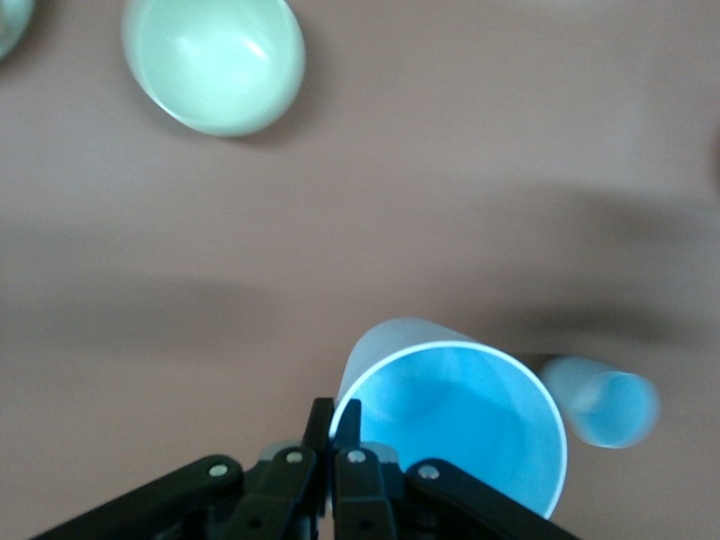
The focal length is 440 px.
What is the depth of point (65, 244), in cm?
41.7
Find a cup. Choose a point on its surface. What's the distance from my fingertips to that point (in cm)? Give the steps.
Where the fingertips would meet: at (336, 439), depth: about 16.4 cm
Cup: at (583, 381), depth: about 42.5 cm
Ahead = object depth - fingertip depth = 42.5 - 16.4 = 26.1 cm
Right of the fingertips: about 22.6 cm
Down from the fingertips: about 4.3 cm
Straight-line distance = sqrt(ahead^2 + right^2 + down^2) = sqrt(26.1^2 + 22.6^2 + 4.3^2) = 34.8 cm
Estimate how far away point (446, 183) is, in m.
0.447
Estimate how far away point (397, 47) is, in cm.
42.3
